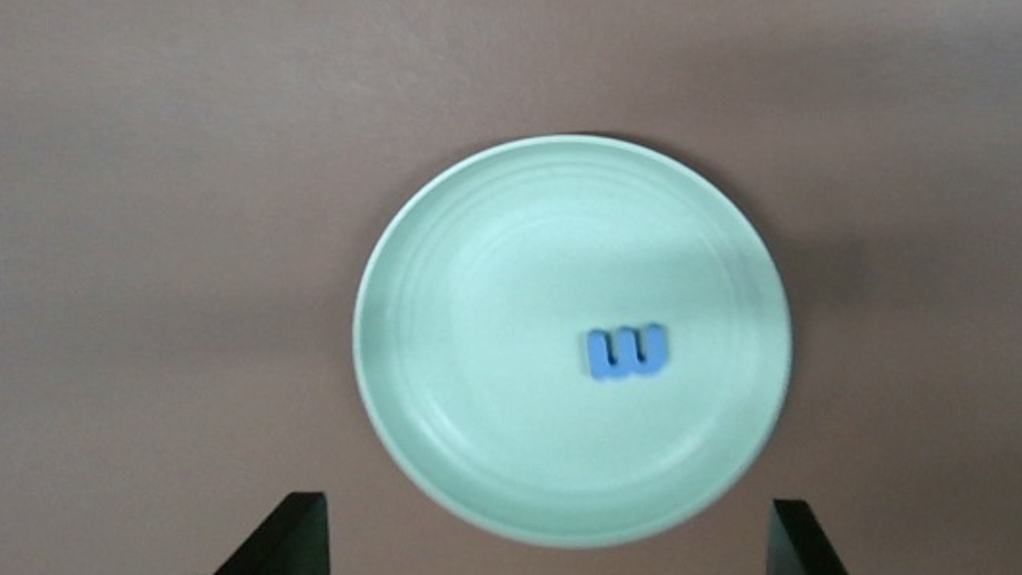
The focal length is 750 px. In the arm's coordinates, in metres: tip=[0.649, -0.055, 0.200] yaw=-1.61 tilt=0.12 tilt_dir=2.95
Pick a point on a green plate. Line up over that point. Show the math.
Green plate: at (572, 341)
Spot straight below the gripper: (582, 299)
Offset right in the picture ≈ -0.005 m
Offset up in the picture ≈ -0.020 m
Picture right, in the arm's axes = (cos(yaw), sin(yaw)) = (cos(-1.61), sin(-1.61)) = (-0.039, -0.999)
Picture up, in the arm's axes = (-sin(yaw), cos(yaw)) = (0.999, -0.039)
Move = offset right × picture right + offset up × picture up = -0.005 × (-0.039, -0.999) + (-0.020) × (0.999, -0.039) = (-0.020, 0.006) m
Target = tip + move = (0.649, -0.055) + (-0.020, 0.006) = (0.629, -0.049) m
Distance to move = √((-0.020)² + 0.006²) = 0.021 m
Lined up before the move (within 0.02 m)? 0.021 ≥ 0.02, so no
